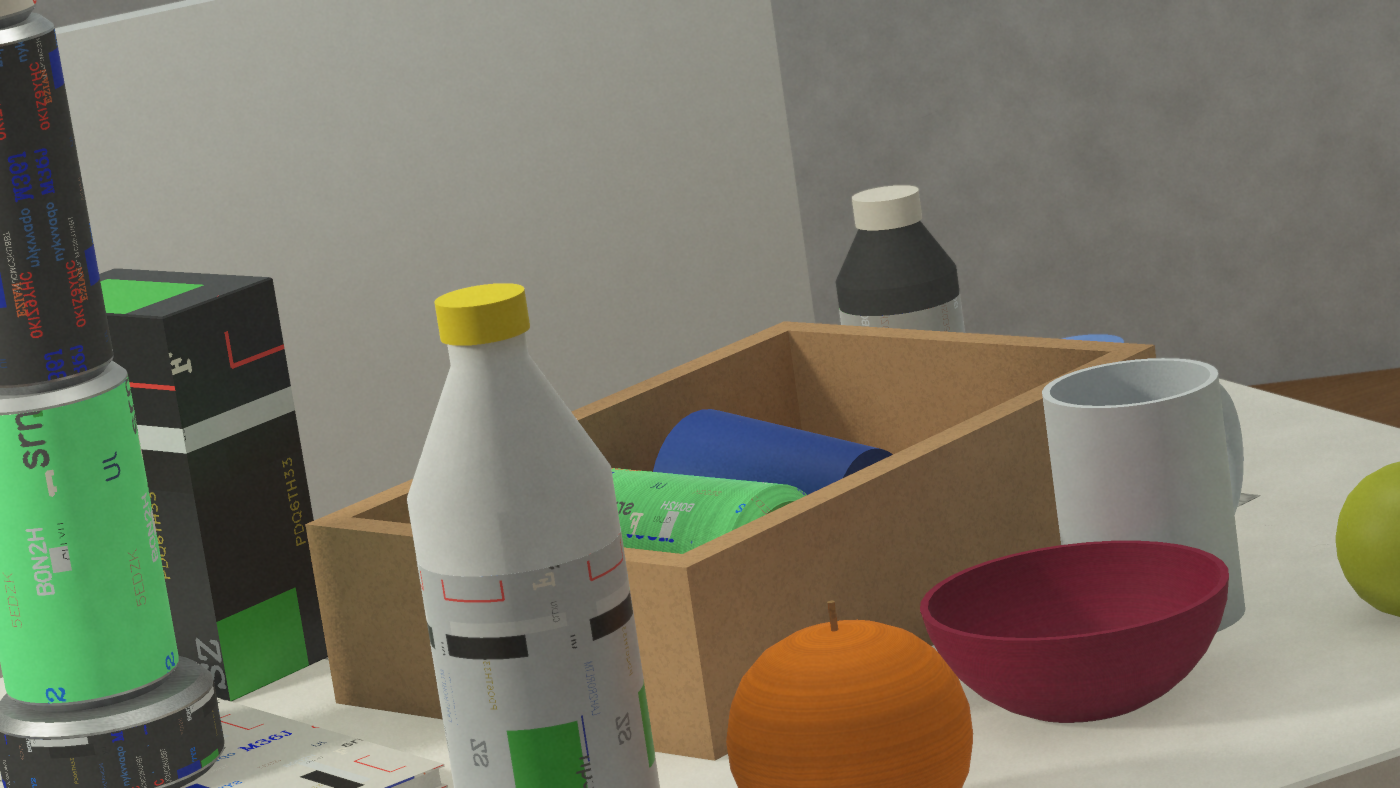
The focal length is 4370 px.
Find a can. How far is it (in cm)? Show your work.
Pixel: (79, 551)
Endpoints: (41, 393), (98, 707)
Apparent span = sqrt((98 - 41)**2 + (707 - 393)**2) = 319 px
True span ~ 12.1 cm
Depth = focal length * true span / apparent span = 4370 * 12.1 / 319 = 165.8 cm
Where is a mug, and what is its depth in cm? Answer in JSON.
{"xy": [1148, 459], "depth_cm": 164.9}
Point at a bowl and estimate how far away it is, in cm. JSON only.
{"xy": [1076, 606], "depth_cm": 165.8}
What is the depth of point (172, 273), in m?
1.799
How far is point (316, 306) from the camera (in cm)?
227.3
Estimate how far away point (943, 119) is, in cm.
424.7
